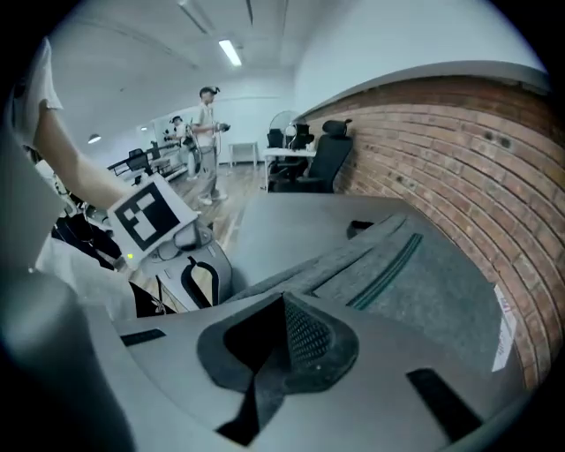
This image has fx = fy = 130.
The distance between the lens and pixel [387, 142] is 63.2 cm.
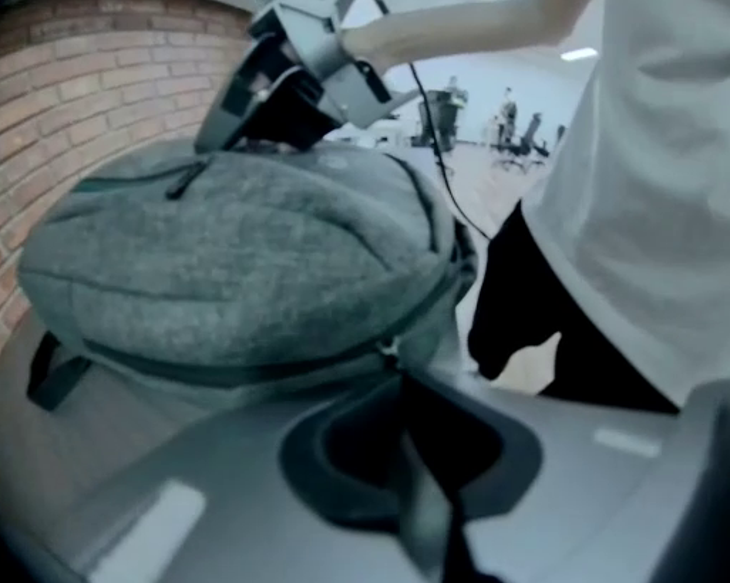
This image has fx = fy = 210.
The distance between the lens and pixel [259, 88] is 10.0 cm.
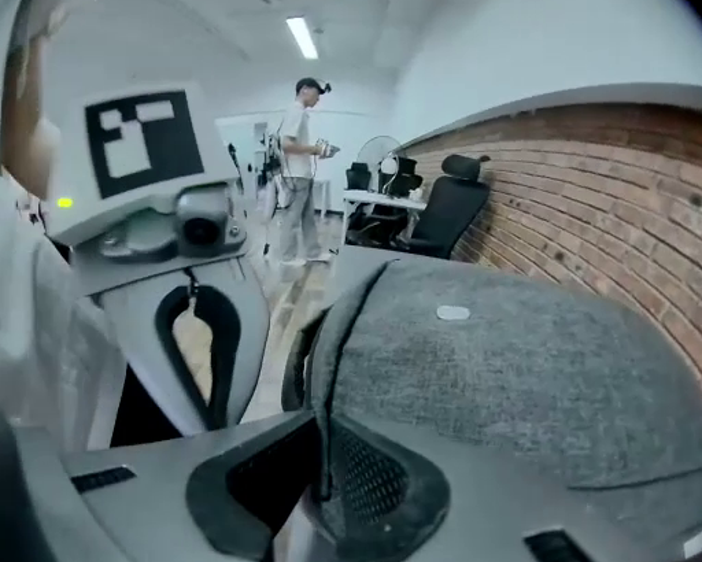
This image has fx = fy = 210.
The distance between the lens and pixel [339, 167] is 388.1 cm.
